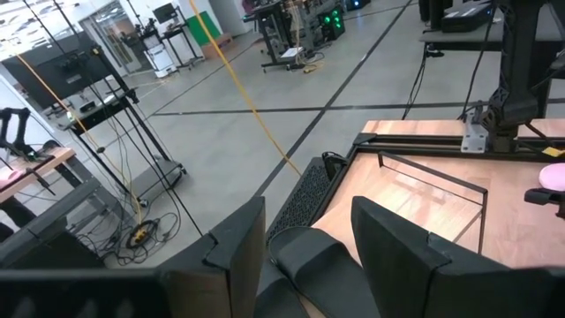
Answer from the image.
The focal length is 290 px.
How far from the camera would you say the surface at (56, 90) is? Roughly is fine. roughly 2.1 m
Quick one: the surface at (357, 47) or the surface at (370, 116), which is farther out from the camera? the surface at (357, 47)
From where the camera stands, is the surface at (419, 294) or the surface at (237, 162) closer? the surface at (419, 294)
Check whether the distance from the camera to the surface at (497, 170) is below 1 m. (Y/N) Y
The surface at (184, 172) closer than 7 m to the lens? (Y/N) Y
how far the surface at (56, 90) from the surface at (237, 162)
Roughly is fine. roughly 1.5 m
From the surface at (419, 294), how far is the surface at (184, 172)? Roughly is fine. roughly 3.0 m
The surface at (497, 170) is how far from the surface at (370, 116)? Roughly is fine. roughly 2.0 m
